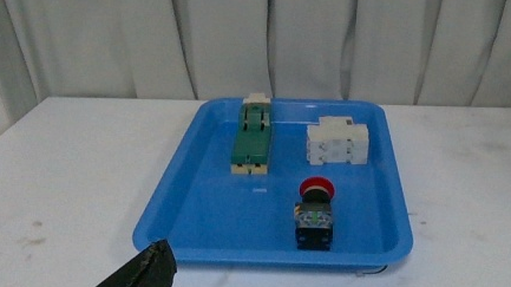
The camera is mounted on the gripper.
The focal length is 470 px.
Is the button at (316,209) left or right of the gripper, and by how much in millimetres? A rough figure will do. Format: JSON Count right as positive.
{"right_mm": -5}

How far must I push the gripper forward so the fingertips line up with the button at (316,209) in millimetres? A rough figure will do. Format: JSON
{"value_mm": 297}

